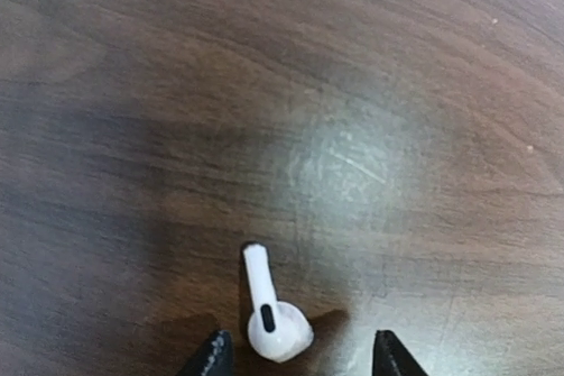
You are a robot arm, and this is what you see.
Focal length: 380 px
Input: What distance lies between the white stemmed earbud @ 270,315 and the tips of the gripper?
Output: 1.3 cm
